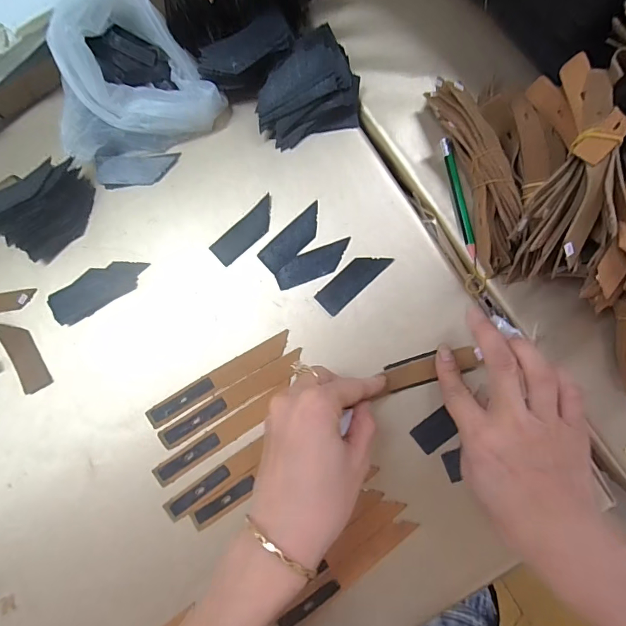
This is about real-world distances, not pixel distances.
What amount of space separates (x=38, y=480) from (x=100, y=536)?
66 mm

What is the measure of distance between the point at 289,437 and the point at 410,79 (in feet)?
0.97

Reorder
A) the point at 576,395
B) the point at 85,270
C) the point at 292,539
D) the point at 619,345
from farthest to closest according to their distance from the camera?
the point at 85,270, the point at 619,345, the point at 576,395, the point at 292,539

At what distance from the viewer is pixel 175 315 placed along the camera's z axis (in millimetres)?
329

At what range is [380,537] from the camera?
1.008 feet

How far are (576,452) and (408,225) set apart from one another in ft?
0.64

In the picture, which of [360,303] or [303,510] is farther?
[360,303]

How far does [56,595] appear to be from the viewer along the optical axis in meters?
0.31

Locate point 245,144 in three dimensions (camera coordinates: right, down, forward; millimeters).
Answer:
(-57, -142, 344)

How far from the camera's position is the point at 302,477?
8.76 inches

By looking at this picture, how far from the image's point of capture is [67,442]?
323mm

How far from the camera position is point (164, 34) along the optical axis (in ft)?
1.02

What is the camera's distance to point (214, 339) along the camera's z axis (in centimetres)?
32.6

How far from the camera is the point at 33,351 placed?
0.33m

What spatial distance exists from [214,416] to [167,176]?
202 mm

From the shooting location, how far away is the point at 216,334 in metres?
0.33

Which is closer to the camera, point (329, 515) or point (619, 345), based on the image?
point (329, 515)

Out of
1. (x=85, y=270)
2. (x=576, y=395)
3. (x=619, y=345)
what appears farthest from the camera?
(x=85, y=270)

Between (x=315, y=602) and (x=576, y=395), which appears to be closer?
(x=576, y=395)

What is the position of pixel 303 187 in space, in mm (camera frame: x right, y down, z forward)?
(-8, -104, 337)

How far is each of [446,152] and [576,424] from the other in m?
0.22

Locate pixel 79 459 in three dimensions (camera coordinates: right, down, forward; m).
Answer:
(-0.183, 0.115, 0.321)

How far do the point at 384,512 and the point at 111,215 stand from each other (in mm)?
323
